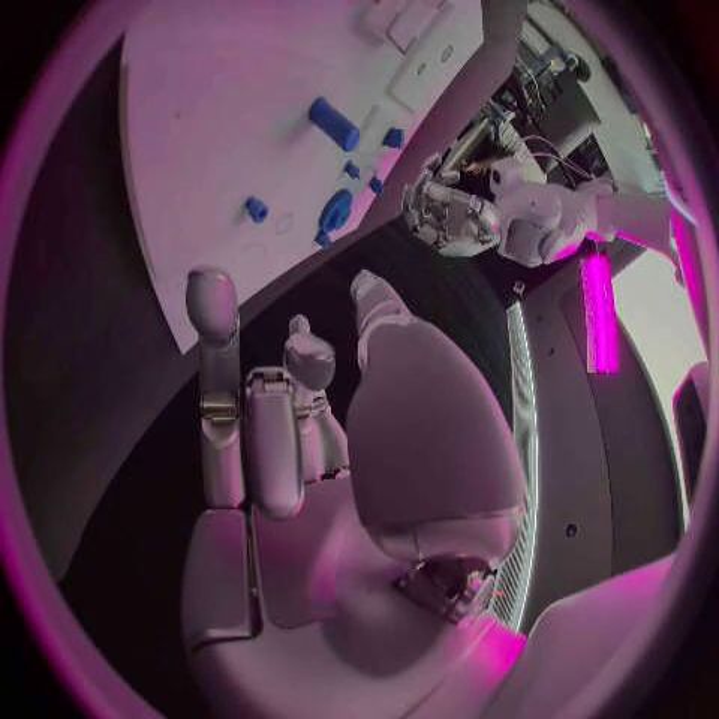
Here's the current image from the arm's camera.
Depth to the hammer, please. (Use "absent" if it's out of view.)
absent
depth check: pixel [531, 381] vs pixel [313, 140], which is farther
Pixel [531, 381].
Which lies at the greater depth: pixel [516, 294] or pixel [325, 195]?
Pixel [516, 294].
